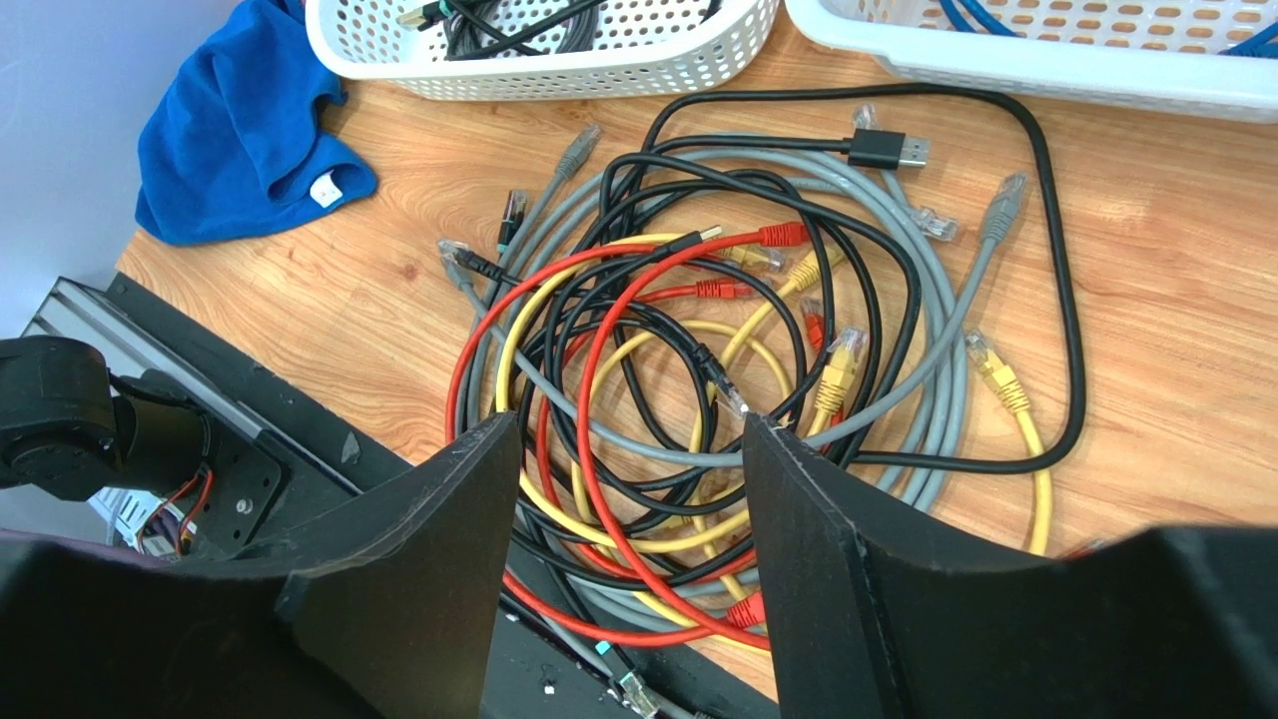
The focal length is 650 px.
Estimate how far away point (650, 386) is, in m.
0.382
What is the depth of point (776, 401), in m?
0.352
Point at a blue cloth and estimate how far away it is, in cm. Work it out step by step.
Pixel: (241, 120)
Edges: (199, 46), (269, 234)
Apparent span = √((269 − 199)² + (234 − 46)²) = 201 px
Real span ≈ 17.8 cm
Depth = focal length × real span ÷ apparent span = 650 × 17.8 ÷ 201 = 57.6 cm
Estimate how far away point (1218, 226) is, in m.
0.302
